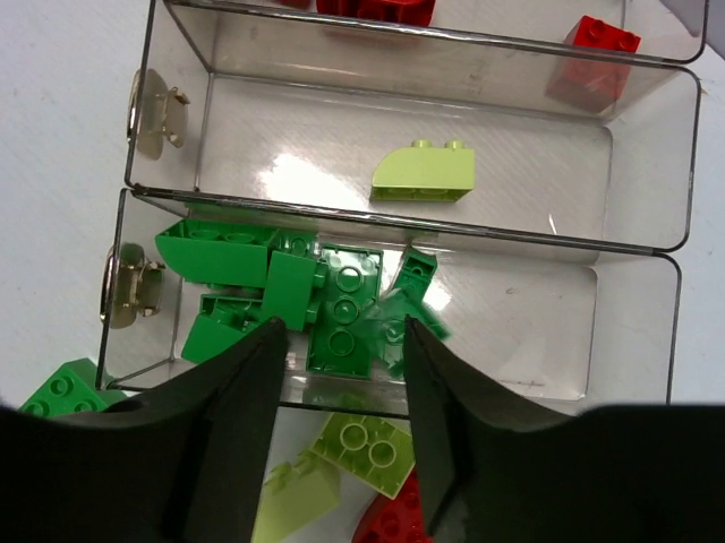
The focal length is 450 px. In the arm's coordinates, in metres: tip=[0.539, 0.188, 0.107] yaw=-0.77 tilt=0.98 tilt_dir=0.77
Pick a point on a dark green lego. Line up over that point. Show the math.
Dark green lego: at (351, 289)
Spot straight below the gripper: (344, 324)
Gap right in the picture ≈ 0.002 m
Gap up in the picture ≈ 0.018 m
Picture right, in the arm's axes = (cos(yaw), sin(yaw)) = (cos(-0.77), sin(-0.77)) = (0.718, -0.696)
Picture up, in the arm's axes = (-sin(yaw), cos(yaw)) = (0.696, 0.718)
Move = gap right · picture right + gap up · picture up = 0.002 · (0.718, -0.696) + 0.018 · (0.696, 0.718) = (0.014, 0.012) m
New position = tip + move = (0.539, 0.188) + (0.014, 0.012) = (0.553, 0.200) m
Distance to move = √(0.014² + 0.012²) = 0.018 m
Lined up before moving (within 0.02 m)? 0.018 < 0.02, so yes
